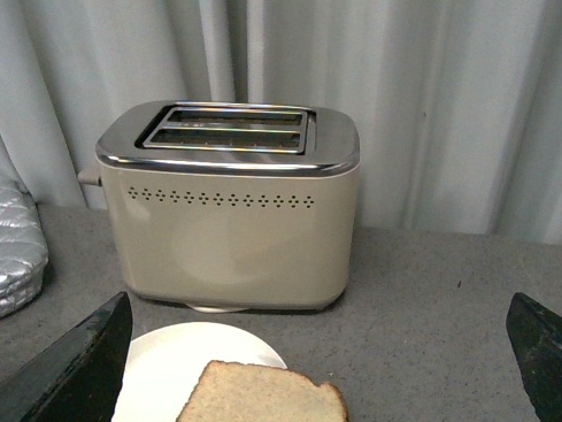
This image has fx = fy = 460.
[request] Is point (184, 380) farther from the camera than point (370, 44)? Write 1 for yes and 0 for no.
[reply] 0
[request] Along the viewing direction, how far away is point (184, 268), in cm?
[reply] 46.0
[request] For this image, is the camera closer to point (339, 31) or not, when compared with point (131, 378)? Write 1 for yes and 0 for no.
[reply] 0
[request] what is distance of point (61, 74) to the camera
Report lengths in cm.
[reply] 60.4
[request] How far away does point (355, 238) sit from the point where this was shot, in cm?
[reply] 61.2
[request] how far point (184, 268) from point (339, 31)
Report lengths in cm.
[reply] 33.1
